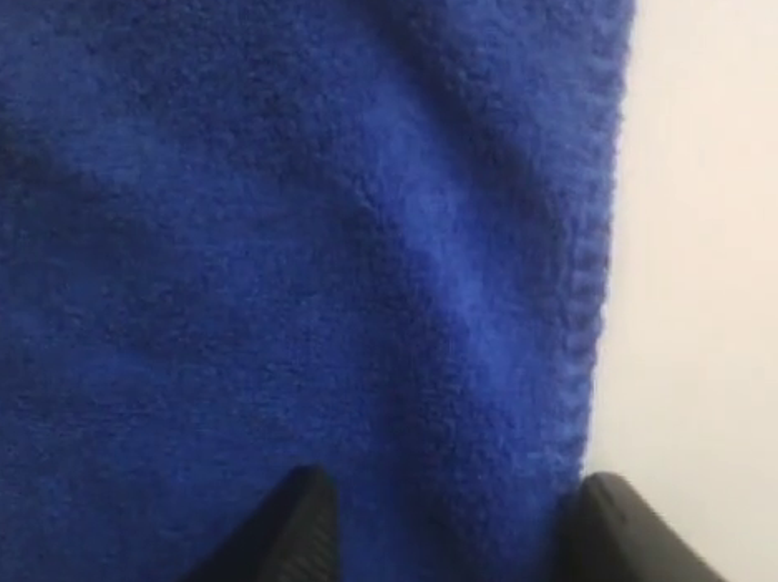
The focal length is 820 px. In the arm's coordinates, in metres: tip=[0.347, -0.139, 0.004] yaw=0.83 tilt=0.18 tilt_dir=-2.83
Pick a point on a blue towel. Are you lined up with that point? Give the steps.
Blue towel: at (269, 211)
Spot straight below the gripper: (454, 536)
Offset right in the image ≈ -0.029 m
Offset up in the image ≈ 0.045 m
Image right, in the arm's axes = (cos(yaw), sin(yaw)) = (cos(0.83), sin(0.83)) = (0.675, 0.738)
Image up, in the arm's axes = (-sin(yaw), cos(yaw)) = (-0.738, 0.675)
Move = offset right * image right + offset up * image up = -0.029 * (0.675, 0.738) + 0.045 * (-0.738, 0.675) = (-0.053, 0.009) m
Target = tip + move = (0.347, -0.139) + (-0.053, 0.009) = (0.294, -0.130) m
Distance to move = sqrt((-0.053)^2 + 0.009^2) = 0.054 m
Lined up (within 0.02 m)? 0.054 >= 0.02, so no
